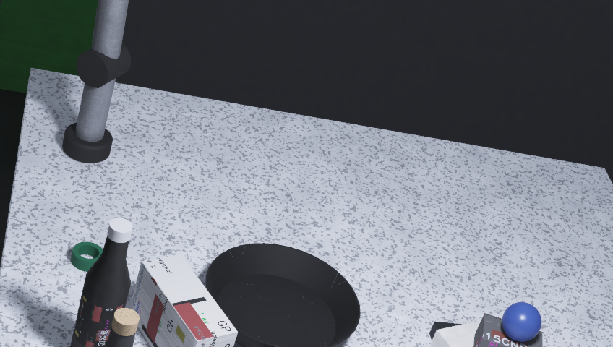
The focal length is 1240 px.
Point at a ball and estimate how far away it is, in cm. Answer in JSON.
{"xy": [521, 322], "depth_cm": 177.1}
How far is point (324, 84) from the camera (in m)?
4.084
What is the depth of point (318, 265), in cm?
195.5
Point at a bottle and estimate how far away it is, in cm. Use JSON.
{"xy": [104, 288], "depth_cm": 161.4}
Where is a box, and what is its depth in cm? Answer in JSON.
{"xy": [178, 307], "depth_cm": 169.2}
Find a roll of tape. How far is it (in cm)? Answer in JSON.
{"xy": [85, 250], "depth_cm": 188.1}
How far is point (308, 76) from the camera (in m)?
4.103
